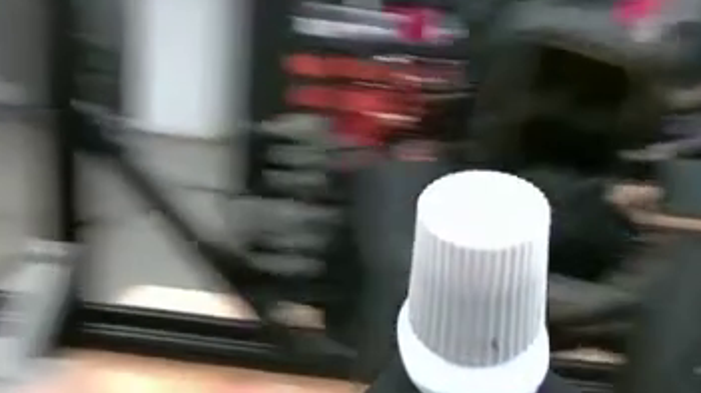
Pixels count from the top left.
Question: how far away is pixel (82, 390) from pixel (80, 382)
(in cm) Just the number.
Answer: 1.9

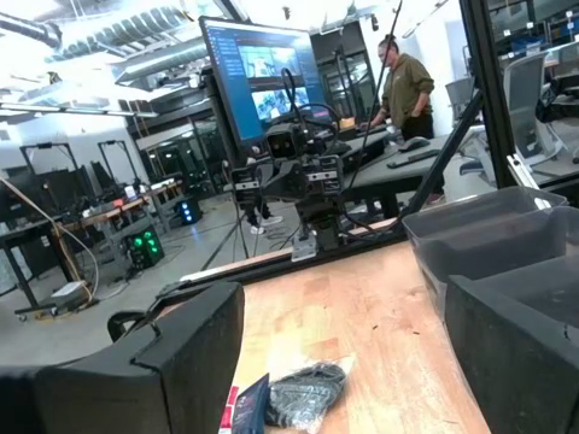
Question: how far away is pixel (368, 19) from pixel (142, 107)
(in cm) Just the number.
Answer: 318.7

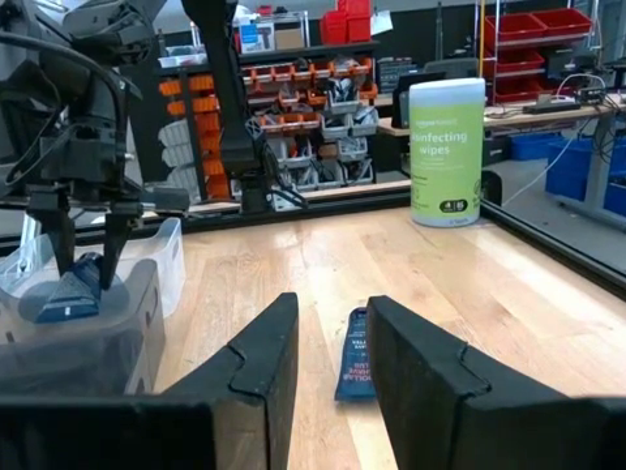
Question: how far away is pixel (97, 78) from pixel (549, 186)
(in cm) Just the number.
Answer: 330.4

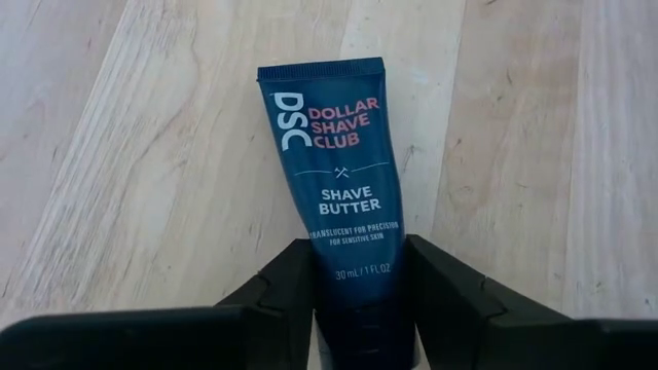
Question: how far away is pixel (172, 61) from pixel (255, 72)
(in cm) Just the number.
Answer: 3.4

